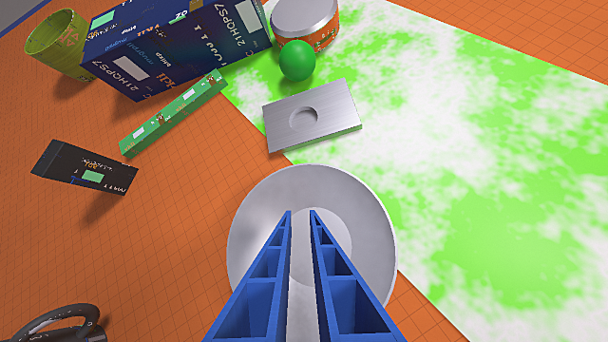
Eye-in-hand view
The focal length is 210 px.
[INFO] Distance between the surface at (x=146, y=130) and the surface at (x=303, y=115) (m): 0.21
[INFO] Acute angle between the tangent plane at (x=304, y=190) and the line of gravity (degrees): 48
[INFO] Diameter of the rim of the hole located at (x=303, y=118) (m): 0.03
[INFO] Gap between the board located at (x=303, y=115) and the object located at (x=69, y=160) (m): 0.18
